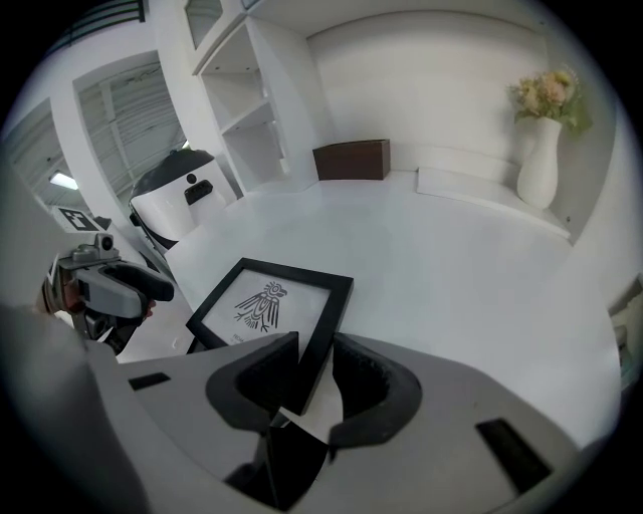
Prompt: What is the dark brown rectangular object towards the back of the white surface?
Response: It is a box.

Prompt: Give the depth of pixel (x=298, y=156) relative to the camera.
Response: Pixel (x=298, y=156) lies at roughly 35.8 cm from the camera.

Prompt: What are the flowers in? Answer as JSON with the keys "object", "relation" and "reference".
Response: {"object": "flowers", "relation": "in", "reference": "white vase"}

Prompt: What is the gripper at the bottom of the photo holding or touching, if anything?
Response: The gripper is holding the edge of a black picture frame.

Prompt: how far pixel (x=419, y=348) from the brown box seen at (x=350, y=159)
Response: A string stretched from pixel (x=419, y=348) to the brown box seen at (x=350, y=159) would measure 42.8 cm.

